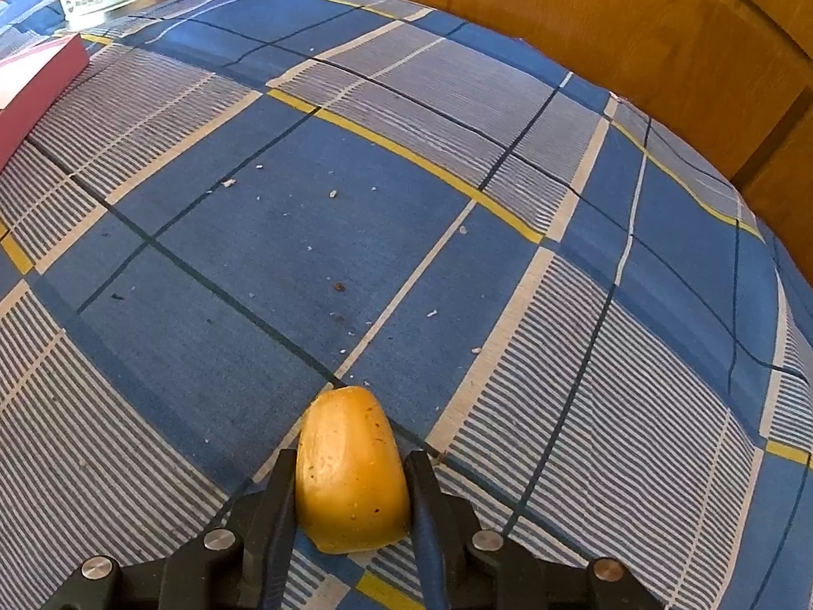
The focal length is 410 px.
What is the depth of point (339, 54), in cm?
21.5
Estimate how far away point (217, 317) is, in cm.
14.1
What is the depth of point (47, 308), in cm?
13.4
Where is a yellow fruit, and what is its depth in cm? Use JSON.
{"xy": [351, 493], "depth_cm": 9.8}
